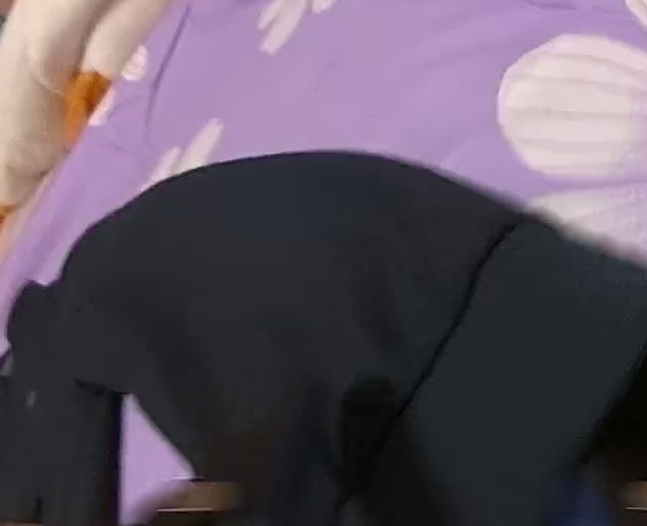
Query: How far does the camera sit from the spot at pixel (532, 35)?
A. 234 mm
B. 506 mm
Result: A
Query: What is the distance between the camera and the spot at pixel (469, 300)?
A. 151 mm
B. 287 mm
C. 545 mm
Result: A
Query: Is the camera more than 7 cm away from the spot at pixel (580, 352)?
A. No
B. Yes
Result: B
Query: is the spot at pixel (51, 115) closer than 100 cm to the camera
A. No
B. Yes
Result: B
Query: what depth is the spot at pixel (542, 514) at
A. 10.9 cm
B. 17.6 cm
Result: A
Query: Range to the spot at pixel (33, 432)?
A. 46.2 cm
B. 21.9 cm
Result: A
